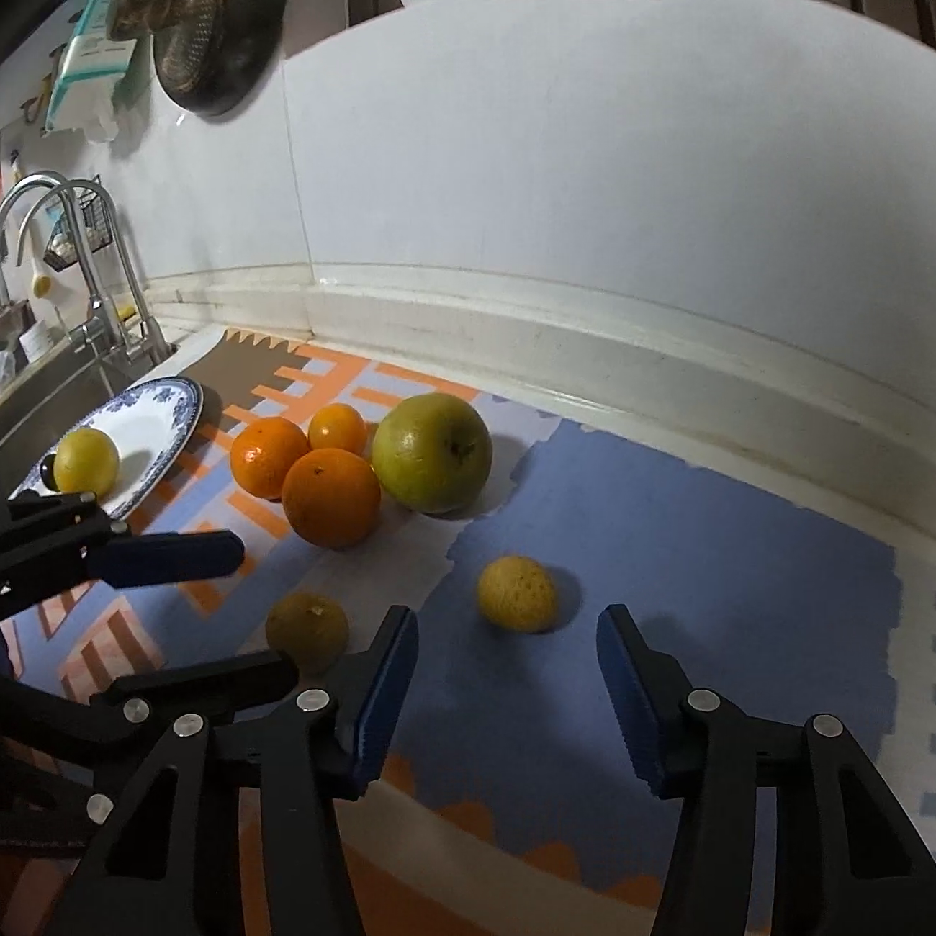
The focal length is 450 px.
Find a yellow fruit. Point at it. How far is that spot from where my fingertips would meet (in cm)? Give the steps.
Where the fingertips would meet: at (510, 618), depth ≈ 12.9 cm
Yellow fruit: at (517, 593), depth ≈ 13.7 cm
Ahead = object depth − fingertip depth = 13.7 − 12.9 = 0.8 cm
Right of the fingertips ≈ 0.2 cm
Down from the fingertips ≈ -0.6 cm
Straight-line distance = √(ahead² + right² + down²) = √(0.8² + 0.2² + (-0.6)²) = 1.0 cm
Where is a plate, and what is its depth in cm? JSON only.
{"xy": [168, 433], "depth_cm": 23.4}
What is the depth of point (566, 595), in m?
0.16
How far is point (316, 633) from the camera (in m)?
0.13
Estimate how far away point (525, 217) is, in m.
0.20
